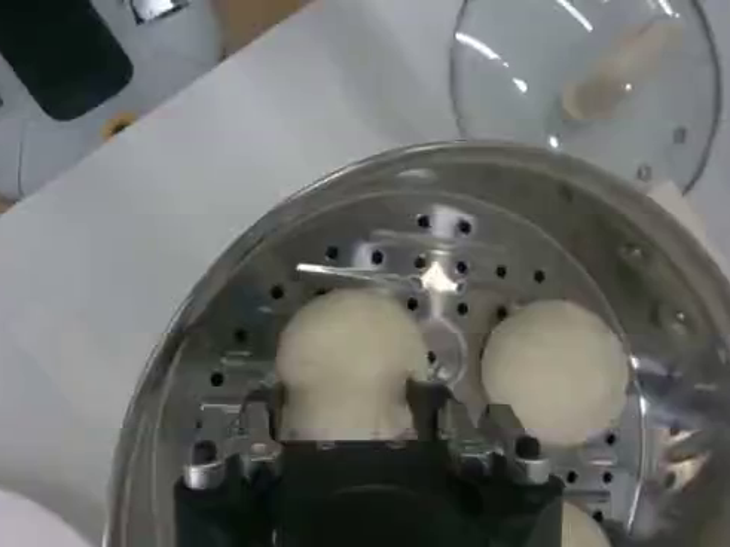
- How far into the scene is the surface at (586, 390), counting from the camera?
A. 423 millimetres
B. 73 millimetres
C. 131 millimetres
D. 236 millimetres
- D.
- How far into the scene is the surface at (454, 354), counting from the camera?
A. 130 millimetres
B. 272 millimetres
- B.
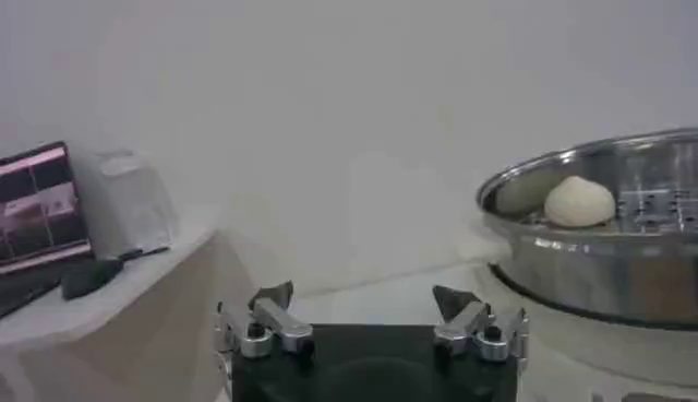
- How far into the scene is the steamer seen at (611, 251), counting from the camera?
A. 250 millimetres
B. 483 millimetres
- A.
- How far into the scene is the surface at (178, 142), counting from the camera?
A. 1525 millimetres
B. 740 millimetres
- B.
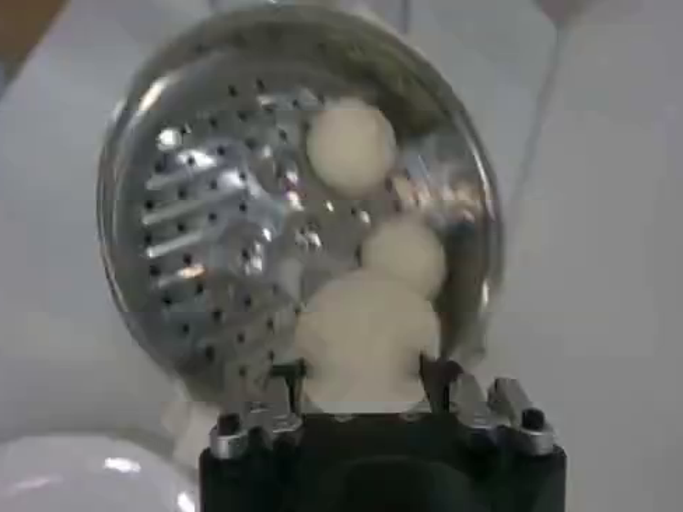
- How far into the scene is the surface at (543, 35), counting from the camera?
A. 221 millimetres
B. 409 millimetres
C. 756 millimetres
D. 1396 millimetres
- C.
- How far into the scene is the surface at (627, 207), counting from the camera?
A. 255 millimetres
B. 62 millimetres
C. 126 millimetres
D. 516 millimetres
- D.
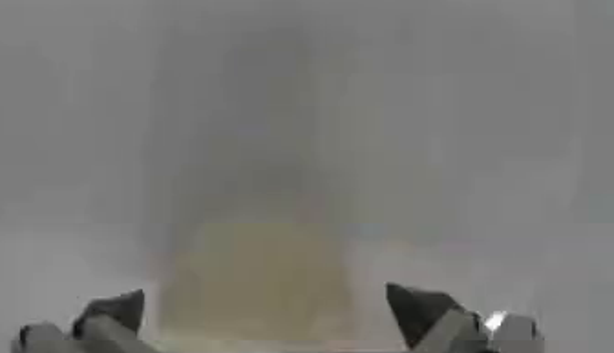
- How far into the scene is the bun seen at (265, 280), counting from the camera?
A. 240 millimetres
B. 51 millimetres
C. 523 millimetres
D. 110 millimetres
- A.
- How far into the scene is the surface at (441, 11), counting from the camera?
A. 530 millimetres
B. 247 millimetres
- B.
